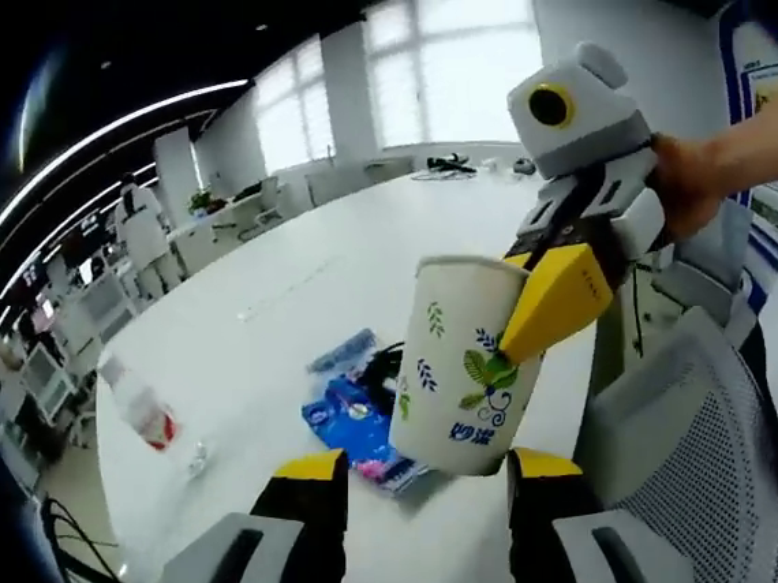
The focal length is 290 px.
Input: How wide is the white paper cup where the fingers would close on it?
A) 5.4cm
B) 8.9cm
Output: A)
